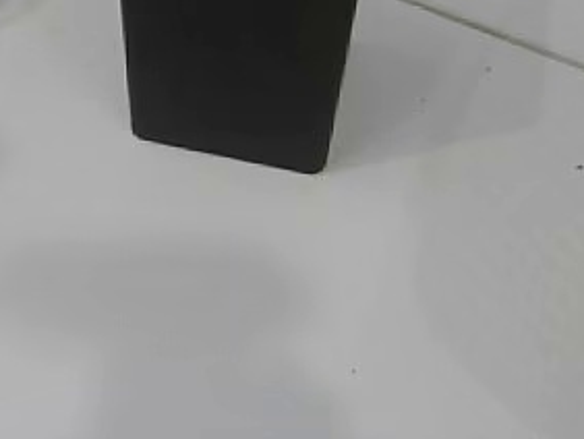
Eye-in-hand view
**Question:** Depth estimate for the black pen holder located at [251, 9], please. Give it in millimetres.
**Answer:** 321 millimetres, roughly.

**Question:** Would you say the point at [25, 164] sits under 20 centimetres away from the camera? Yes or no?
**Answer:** no

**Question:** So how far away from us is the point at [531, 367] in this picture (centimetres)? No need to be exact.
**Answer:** Roughly 34 centimetres from the viewpoint.

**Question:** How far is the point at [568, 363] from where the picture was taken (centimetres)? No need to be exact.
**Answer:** That's 35 centimetres.

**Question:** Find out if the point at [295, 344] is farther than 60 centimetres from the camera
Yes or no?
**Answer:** no

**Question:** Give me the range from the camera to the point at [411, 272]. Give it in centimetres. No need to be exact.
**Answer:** Its depth is about 36 centimetres.

